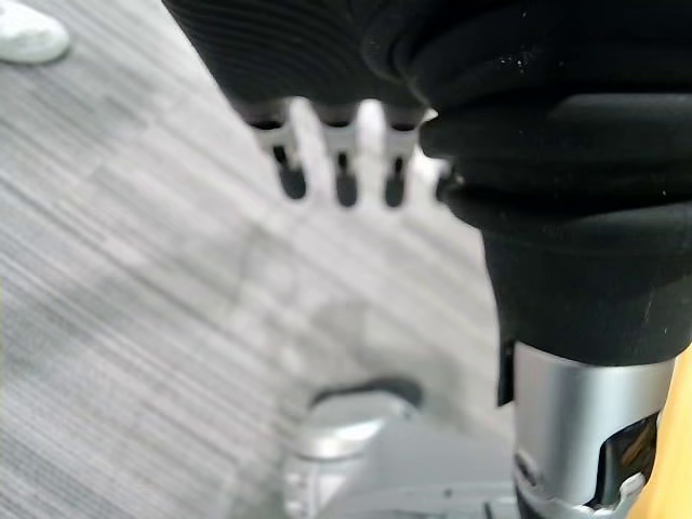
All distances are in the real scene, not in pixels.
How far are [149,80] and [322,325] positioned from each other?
532 millimetres

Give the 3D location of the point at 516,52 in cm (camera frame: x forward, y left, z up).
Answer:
(4.9, -2.4, 3.3)

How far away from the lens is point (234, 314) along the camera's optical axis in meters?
0.512

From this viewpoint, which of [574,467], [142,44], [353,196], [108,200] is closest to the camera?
[574,467]

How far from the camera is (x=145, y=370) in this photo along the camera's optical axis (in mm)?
466

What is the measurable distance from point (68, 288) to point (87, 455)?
229 millimetres

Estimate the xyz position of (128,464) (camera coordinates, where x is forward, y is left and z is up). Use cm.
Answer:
(43.3, 30.1, -25.7)

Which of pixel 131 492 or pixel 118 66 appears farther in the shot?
pixel 118 66

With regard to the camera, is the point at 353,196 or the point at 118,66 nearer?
the point at 353,196

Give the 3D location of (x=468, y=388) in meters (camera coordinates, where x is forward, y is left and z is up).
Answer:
(0.566, -0.194, -0.204)

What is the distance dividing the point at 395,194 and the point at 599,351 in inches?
5.20

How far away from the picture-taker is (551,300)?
0.202 ft

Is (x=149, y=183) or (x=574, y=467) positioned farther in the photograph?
(x=149, y=183)

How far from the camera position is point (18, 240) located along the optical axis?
1.541ft

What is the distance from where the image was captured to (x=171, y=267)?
50.9cm

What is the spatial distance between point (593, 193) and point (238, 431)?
1.732ft

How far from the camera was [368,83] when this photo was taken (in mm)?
91

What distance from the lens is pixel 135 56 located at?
589 millimetres

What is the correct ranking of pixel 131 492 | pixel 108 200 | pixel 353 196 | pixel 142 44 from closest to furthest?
pixel 353 196 < pixel 131 492 < pixel 108 200 < pixel 142 44

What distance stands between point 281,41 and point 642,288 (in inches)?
3.50

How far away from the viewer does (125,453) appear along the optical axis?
43.6cm

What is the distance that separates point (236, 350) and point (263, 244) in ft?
0.575

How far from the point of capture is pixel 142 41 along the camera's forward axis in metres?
0.600
